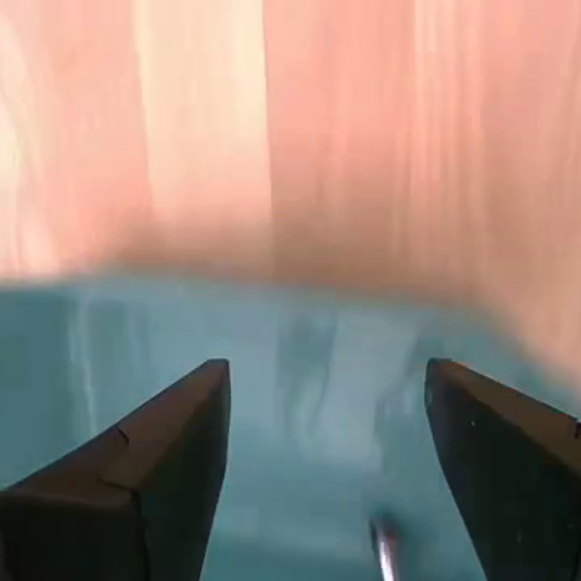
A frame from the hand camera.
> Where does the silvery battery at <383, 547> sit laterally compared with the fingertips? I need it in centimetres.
3.0 cm to the right.
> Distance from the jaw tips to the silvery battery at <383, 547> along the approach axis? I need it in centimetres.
7.6 cm.
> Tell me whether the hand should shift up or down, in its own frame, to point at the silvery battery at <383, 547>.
Down.
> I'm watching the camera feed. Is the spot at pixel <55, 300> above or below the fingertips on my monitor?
Above.
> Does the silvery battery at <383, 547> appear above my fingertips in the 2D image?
No.
